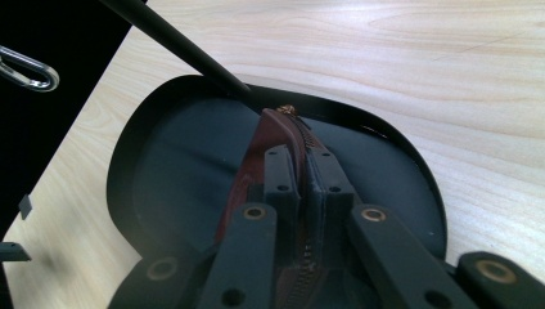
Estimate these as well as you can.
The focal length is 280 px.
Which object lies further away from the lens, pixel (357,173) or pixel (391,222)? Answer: pixel (357,173)
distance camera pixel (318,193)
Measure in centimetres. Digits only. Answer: 8.4
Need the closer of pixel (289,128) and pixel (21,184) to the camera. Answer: pixel (289,128)
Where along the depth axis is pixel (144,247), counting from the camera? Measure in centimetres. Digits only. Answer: 23.1
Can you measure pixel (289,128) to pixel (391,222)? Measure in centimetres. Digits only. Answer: 8.6
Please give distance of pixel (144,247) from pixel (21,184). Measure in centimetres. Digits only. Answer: 41.1
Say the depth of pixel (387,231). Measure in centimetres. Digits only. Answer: 6.6
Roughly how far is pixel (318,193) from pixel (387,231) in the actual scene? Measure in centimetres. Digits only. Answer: 2.3
